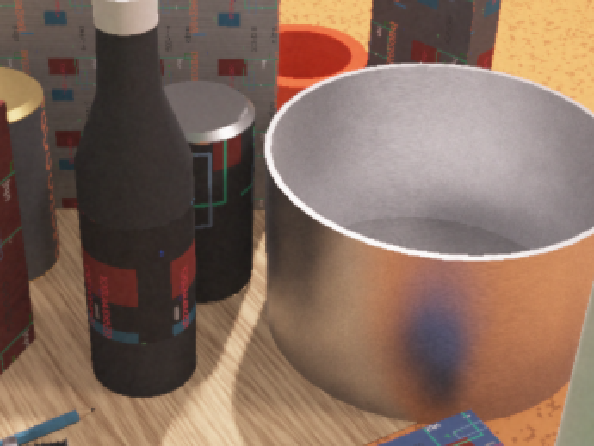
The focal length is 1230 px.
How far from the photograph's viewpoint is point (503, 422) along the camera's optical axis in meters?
0.672

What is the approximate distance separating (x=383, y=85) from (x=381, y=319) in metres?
0.187

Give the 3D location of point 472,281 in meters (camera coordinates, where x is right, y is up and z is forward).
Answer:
(0.086, -0.029, 0.606)

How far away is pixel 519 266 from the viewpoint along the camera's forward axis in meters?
0.605

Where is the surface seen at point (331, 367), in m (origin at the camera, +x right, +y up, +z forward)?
(0.019, -0.079, 0.670)

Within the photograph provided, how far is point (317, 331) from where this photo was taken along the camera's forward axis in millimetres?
664

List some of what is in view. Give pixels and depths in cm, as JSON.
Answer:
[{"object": "bottle", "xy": [135, 204], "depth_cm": 60.0}, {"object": "pot", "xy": [464, 197], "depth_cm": 80.6}]

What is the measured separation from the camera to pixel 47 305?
0.738m

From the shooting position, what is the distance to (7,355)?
2.251 ft

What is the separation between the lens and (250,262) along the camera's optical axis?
75.0 centimetres

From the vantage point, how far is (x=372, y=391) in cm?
66.3

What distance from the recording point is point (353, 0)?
109.8 cm
